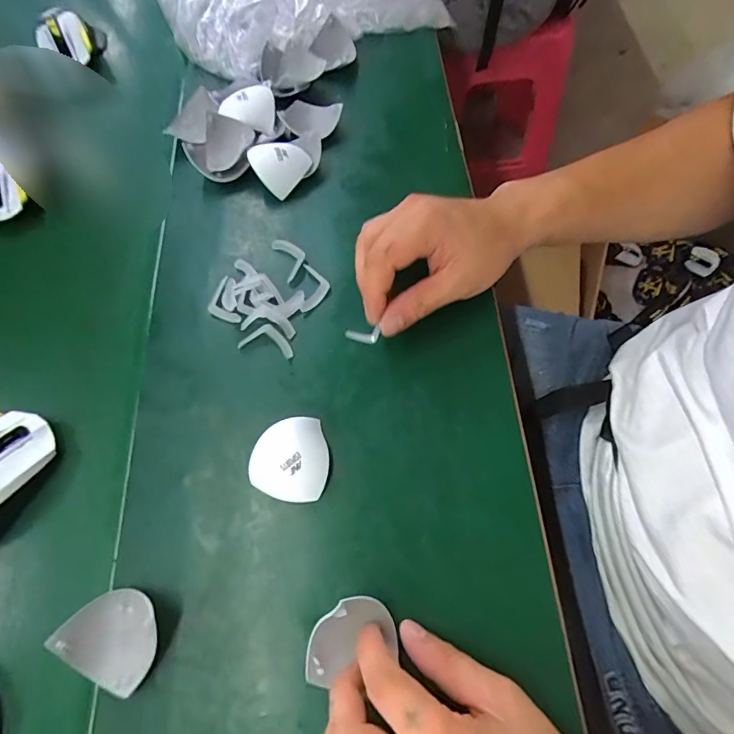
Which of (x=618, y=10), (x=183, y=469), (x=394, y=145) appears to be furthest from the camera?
(x=618, y=10)

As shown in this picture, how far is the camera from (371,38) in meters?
0.51

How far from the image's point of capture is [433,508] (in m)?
0.32

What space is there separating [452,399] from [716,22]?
202.9 cm

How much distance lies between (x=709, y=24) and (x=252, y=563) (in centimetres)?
219.0

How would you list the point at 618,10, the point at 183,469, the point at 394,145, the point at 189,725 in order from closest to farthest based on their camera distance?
the point at 189,725
the point at 183,469
the point at 394,145
the point at 618,10

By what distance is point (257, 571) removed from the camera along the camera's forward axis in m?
0.31

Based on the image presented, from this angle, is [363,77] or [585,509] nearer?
[585,509]

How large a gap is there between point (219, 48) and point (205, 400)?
1.301ft

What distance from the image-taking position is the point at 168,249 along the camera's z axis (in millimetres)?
427

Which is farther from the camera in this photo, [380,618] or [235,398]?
[235,398]

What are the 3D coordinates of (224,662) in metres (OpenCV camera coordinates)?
(-0.091, 0.190, 0.286)

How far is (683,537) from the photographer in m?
0.30

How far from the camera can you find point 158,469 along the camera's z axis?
1.116 feet

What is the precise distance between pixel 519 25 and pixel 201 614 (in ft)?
3.35

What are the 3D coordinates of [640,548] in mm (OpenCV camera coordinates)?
(204, 135, 331)

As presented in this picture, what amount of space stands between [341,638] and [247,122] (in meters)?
0.46

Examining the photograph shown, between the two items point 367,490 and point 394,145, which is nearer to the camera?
point 367,490

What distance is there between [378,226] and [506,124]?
1.29 metres

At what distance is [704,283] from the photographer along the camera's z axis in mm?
1059

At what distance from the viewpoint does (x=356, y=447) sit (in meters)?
0.34

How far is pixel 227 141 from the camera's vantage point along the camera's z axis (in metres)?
0.43

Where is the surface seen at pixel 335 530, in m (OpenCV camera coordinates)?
(-0.022, 0.115, 0.313)
